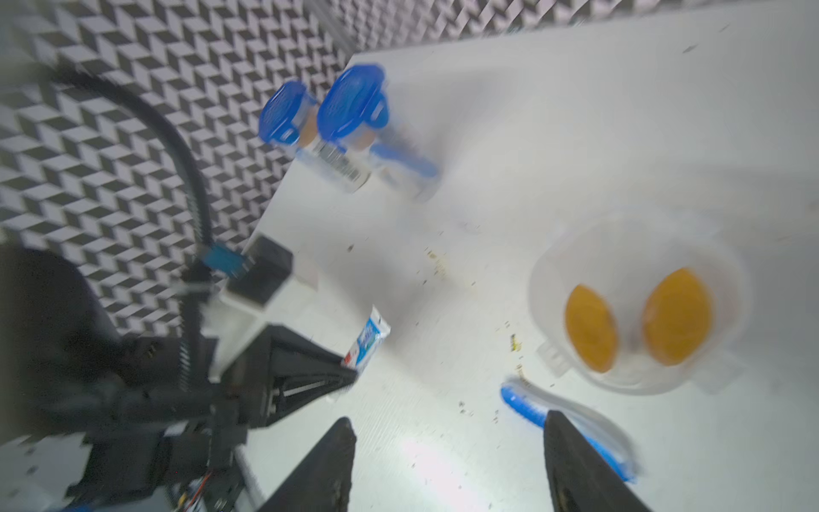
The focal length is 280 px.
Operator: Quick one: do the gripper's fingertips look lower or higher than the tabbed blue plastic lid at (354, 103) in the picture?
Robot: lower
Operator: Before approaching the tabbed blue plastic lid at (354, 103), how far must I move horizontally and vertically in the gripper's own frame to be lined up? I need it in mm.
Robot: left by 80 mm / up by 98 mm
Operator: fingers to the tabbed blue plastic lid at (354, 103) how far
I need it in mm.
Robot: 286 mm
